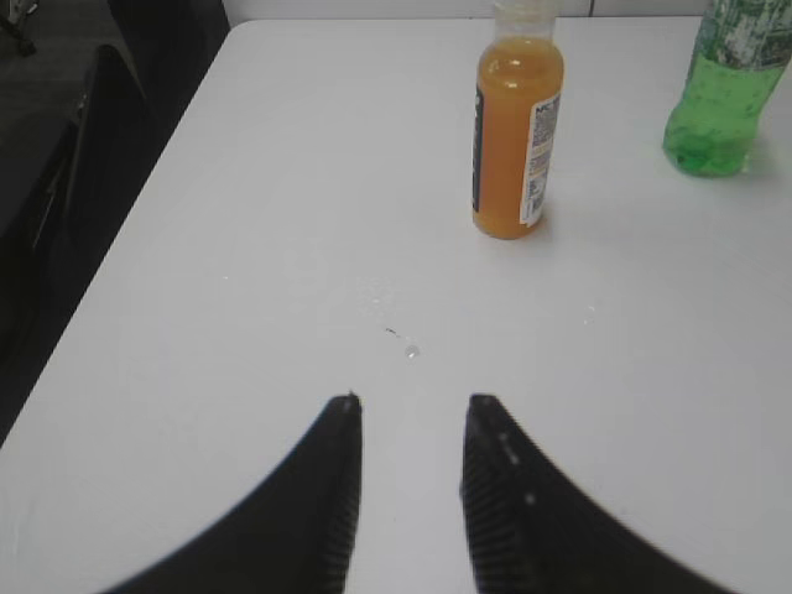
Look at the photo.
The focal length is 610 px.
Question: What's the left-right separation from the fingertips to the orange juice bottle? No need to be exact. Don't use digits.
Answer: seven centimetres right

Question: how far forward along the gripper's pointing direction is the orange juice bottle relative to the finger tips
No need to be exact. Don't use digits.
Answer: twenty-eight centimetres

